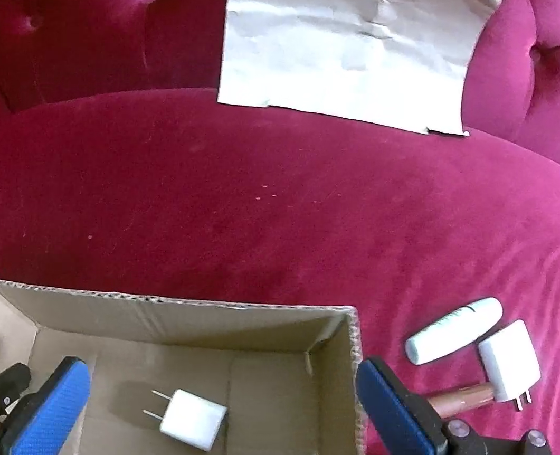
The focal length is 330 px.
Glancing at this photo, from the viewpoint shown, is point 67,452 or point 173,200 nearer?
point 67,452

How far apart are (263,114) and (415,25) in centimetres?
21.9

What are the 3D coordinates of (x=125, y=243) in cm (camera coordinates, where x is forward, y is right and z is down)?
(22.9, -11.8, 1.1)

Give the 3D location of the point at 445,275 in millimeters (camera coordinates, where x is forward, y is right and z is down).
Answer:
(239, 136, 34)

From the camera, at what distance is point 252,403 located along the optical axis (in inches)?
6.69

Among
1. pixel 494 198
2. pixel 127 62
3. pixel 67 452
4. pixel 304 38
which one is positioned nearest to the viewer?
pixel 67 452

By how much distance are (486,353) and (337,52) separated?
33.2 centimetres

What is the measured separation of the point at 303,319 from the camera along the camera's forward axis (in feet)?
0.49

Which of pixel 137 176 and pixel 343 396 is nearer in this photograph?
pixel 343 396

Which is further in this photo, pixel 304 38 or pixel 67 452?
pixel 304 38

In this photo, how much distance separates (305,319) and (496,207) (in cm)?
27.0

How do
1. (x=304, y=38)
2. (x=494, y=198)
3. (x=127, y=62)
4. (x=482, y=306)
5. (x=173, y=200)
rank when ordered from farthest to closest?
1. (x=127, y=62)
2. (x=304, y=38)
3. (x=494, y=198)
4. (x=173, y=200)
5. (x=482, y=306)

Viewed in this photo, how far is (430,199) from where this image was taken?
0.28 meters

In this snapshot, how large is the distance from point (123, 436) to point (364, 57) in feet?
1.39

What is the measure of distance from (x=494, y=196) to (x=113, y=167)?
0.40 m

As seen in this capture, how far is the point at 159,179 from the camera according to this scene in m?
0.27

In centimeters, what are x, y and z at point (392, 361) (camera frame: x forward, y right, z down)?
(19.7, 7.9, 8.7)

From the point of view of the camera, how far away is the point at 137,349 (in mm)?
180

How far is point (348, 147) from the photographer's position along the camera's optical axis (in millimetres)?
313

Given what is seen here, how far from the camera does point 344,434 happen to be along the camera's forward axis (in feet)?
0.41

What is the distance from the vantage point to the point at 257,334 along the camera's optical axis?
165 millimetres

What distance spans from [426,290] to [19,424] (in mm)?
253

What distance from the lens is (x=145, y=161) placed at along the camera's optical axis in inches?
11.16
